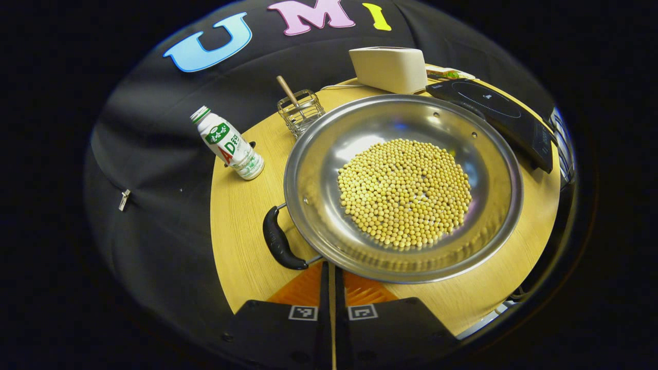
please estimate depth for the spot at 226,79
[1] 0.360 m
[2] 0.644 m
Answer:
[1] 0.360 m
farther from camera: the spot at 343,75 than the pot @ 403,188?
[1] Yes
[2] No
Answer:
[1] Yes
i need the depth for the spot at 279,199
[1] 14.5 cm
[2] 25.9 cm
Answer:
[2] 25.9 cm
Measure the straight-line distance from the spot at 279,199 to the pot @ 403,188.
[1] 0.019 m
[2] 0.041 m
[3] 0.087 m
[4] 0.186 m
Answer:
[4] 0.186 m
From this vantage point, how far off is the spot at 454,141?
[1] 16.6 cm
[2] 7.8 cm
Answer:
[1] 16.6 cm
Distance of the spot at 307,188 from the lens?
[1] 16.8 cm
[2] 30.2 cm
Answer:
[1] 16.8 cm
